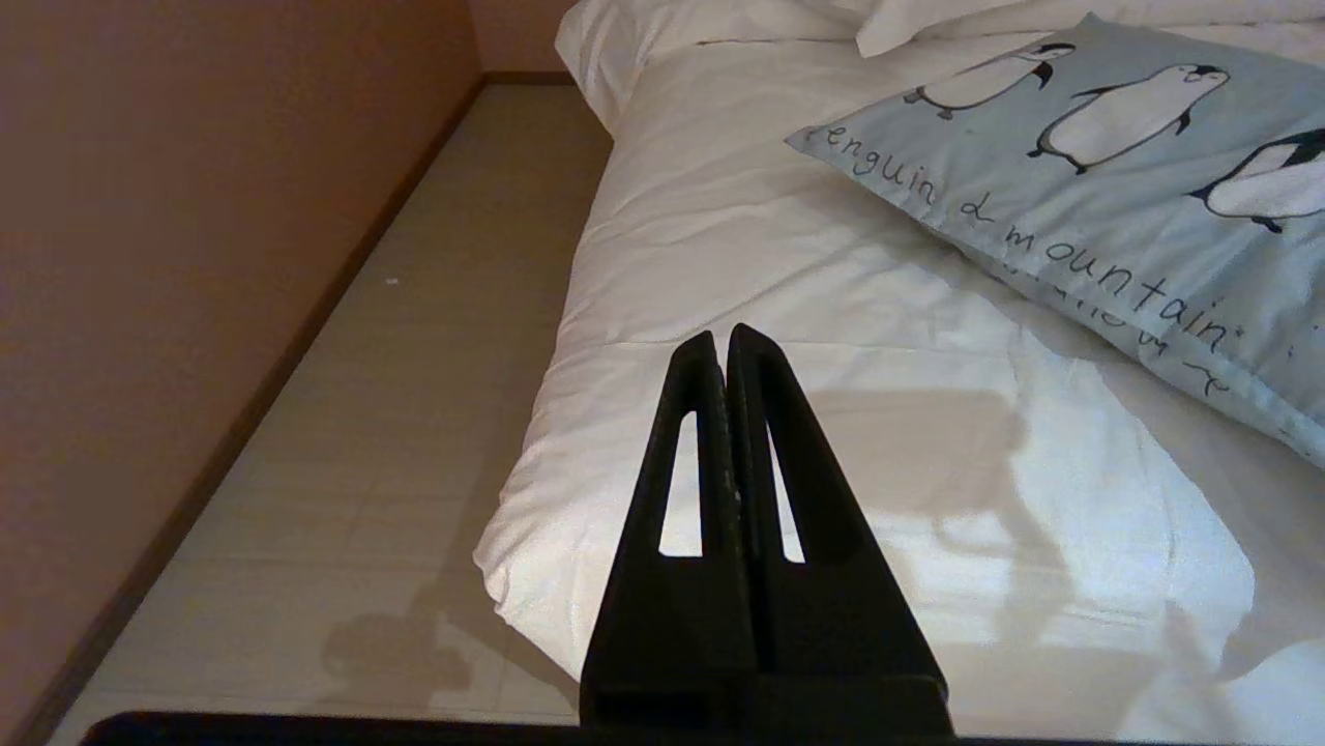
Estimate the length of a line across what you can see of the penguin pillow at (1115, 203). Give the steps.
Actual size ~ 23.5 cm
Edge pixels: (1054, 307), (1212, 43)
Size in the image = sqrt((1212 - 1054)**2 + (307 - 43)**2) = 308 px
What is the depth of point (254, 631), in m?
0.99
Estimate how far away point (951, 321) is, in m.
0.53
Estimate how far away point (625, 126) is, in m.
0.86
